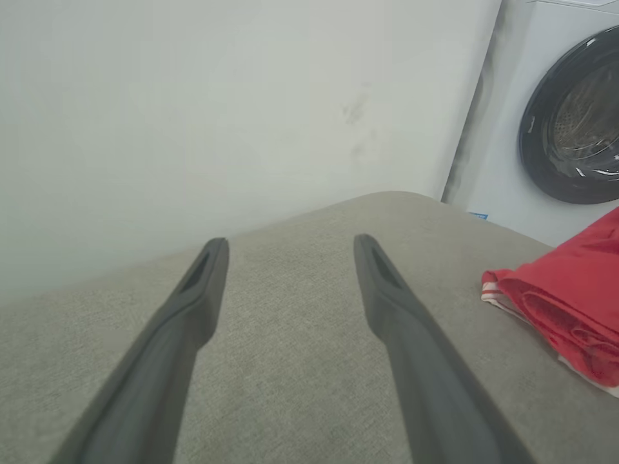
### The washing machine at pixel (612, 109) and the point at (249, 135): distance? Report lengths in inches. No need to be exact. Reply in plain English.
Straight-line distance, the washing machine at pixel (612, 109) to the point at (249, 135): 43 inches.

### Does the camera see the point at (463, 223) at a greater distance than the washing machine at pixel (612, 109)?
No

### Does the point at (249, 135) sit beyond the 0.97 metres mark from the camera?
No

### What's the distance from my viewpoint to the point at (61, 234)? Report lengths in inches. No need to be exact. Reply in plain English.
The distance between the lens and the point at (61, 234) is 17 inches.

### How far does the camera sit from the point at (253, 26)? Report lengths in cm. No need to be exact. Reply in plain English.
The estimated depth of the point at (253, 26) from the camera is 47 centimetres.

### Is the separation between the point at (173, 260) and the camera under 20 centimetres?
No

